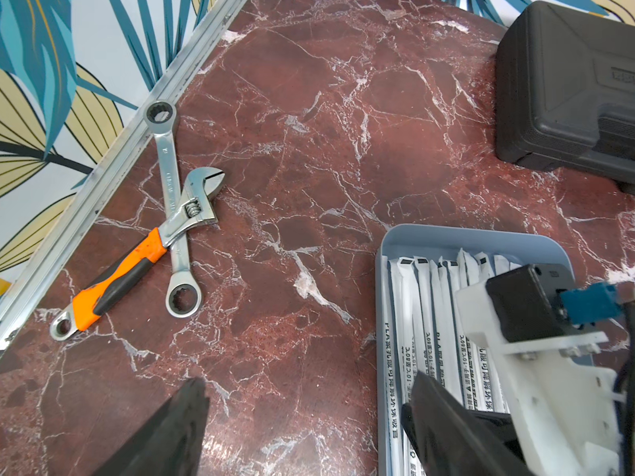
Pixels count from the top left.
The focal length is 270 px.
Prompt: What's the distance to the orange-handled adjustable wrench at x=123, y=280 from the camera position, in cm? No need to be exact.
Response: 24

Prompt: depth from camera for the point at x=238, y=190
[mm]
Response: 292

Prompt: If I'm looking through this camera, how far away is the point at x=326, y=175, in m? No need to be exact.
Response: 0.31

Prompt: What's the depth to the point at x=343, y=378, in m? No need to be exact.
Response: 0.25

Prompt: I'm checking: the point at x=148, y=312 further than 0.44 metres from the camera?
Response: No.

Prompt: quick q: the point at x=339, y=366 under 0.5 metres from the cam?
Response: Yes.

